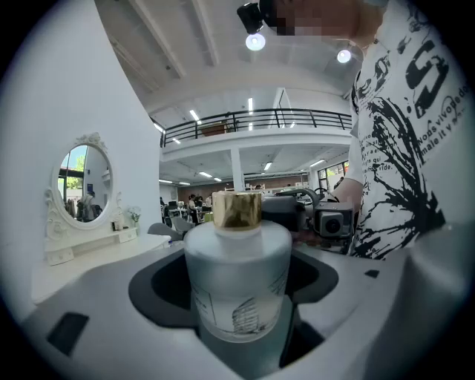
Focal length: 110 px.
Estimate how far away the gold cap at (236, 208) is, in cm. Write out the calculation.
True span: about 2.7 cm
Opposite edges: (236, 192), (236, 230)
Apparent span = 230 - 192 = 38 px
Distance = focal length * true span / apparent span = 110 * 2.7 / 38 = 7.8 cm
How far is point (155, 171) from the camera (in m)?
1.277
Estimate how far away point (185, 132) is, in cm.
333.9
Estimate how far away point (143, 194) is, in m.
1.034
